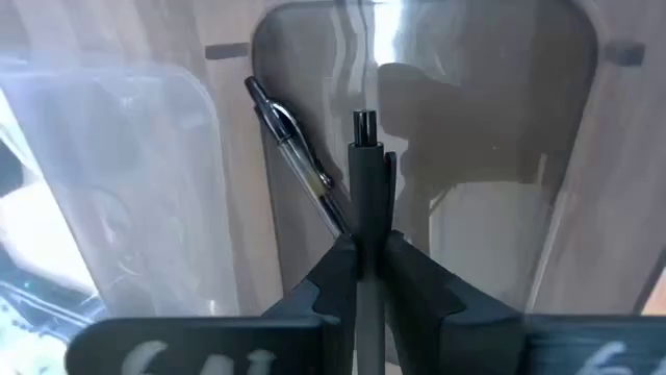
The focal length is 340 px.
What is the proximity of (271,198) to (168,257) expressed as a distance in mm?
119

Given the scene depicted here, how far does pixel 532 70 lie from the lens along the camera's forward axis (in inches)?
4.19

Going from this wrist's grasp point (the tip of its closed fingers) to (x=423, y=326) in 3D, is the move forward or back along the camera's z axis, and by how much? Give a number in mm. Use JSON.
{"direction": "back", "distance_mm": 40}

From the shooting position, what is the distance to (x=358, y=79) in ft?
0.43

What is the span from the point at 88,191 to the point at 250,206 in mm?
152

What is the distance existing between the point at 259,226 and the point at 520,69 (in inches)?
5.64

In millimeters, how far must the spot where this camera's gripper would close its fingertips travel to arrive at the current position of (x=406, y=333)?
33

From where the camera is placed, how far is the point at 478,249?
0.460 feet

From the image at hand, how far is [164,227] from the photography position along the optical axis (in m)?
0.23

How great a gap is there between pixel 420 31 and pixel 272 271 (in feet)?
0.49

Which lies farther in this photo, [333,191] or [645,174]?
[333,191]

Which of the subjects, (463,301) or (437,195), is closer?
(463,301)

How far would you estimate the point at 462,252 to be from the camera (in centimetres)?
14.4

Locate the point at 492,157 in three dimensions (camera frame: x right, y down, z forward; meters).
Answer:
(0.057, -0.012, 0.123)

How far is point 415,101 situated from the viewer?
0.12 meters

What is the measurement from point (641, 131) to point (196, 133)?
0.18 metres

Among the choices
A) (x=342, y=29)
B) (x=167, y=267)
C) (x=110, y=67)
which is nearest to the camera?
(x=342, y=29)

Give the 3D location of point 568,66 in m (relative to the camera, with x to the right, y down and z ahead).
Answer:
(0.071, -0.039, 0.102)

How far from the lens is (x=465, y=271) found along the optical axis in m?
0.15

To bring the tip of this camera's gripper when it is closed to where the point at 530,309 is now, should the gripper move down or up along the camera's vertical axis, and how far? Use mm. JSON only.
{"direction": "down", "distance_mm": 31}

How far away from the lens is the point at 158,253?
24.6cm

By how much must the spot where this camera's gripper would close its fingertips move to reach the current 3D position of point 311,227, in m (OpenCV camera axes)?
(-0.023, -0.001, 0.064)

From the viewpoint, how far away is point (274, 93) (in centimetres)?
14.9

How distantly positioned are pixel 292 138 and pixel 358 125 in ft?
0.20

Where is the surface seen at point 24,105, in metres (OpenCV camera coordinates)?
(-0.220, -0.061, 0.235)

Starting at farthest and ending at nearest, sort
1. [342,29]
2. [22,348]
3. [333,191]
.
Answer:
[22,348]
[333,191]
[342,29]
